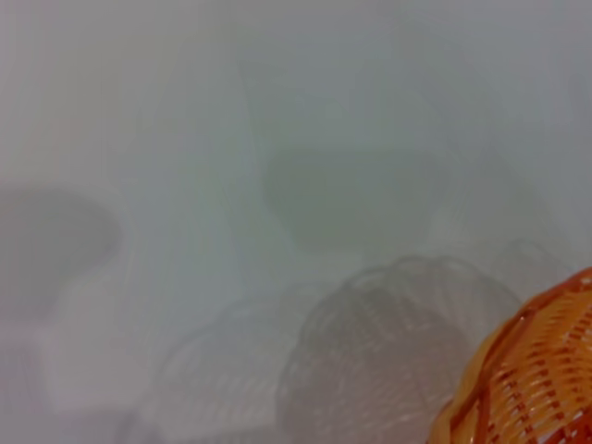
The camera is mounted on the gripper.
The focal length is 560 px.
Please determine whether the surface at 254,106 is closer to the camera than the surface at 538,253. yep
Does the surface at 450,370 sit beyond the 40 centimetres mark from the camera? nope
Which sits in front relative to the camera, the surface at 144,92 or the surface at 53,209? the surface at 53,209
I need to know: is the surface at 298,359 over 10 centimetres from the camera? yep
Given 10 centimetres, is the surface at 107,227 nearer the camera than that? nope
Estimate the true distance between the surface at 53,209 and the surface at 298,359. 12 centimetres
